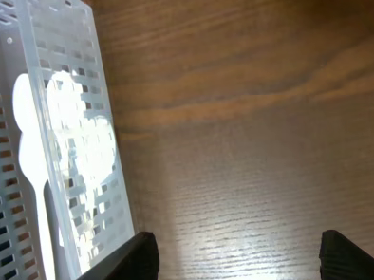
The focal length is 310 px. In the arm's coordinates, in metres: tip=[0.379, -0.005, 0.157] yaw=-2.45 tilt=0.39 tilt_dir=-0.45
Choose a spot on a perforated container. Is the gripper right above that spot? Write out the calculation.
Perforated container: pixel (75, 116)
Spot straight below the gripper: (268, 170)
Gap right in the image ≈ -0.146 m
Gap up in the image ≈ 0.044 m
Image right, in the arm's axes = (cos(yaw), sin(yaw)) = (cos(-2.45), sin(-2.45)) = (-0.770, -0.638)
Image up, in the arm's axes = (-sin(yaw), cos(yaw)) = (0.638, -0.770)
Move = gap right × image right + gap up × image up = -0.146 × (-0.770, -0.638) + 0.044 × (0.638, -0.770) = (0.140, 0.059) m
New position = tip + move = (0.379, -0.005) + (0.140, 0.059) = (0.519, 0.054) m
Distance to move = √(0.140² + 0.059²) = 0.152 m
Lined up (within 0.02 m)? 0.152 ≥ 0.02, so no
